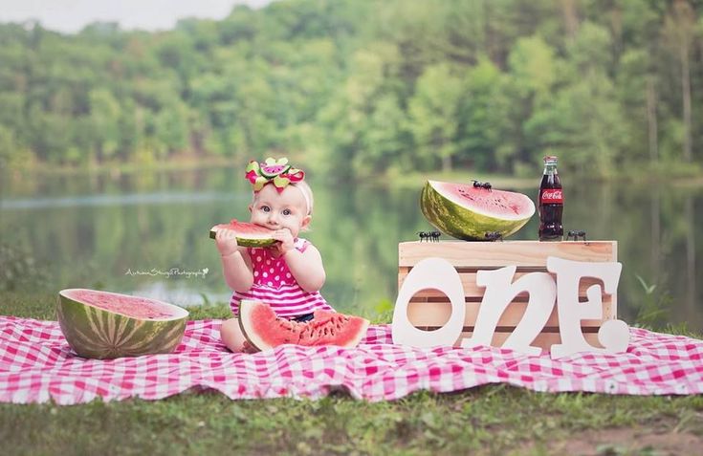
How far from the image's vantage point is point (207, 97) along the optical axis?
1811 cm

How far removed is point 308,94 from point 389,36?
1.81 meters

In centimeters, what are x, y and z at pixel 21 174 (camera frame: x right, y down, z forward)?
(-567, -92, 1692)

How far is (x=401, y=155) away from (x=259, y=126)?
268cm

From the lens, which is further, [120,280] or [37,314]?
[120,280]

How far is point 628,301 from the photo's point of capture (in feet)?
31.2

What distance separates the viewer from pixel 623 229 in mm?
14102

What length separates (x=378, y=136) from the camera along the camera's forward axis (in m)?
17.6

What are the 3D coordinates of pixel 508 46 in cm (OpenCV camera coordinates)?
(277, -321, 1739)

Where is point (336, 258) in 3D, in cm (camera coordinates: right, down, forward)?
(-20, 41, 1318)

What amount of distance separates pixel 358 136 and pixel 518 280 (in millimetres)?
13666

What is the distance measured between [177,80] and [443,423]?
15652mm

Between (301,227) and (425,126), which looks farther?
(425,126)

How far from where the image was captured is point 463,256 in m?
4.31

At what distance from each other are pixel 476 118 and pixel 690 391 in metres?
13.9

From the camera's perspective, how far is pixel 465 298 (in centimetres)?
431

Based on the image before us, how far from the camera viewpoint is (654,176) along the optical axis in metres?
15.9

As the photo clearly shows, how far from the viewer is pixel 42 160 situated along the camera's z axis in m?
17.0

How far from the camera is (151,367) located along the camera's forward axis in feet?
12.5

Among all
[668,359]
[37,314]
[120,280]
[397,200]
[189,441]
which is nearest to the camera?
[189,441]

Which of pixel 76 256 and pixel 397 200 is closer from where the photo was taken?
pixel 76 256

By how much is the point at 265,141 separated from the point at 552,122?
16.9 feet

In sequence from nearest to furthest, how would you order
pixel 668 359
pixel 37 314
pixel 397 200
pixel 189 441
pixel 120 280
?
pixel 189 441 → pixel 668 359 → pixel 37 314 → pixel 120 280 → pixel 397 200
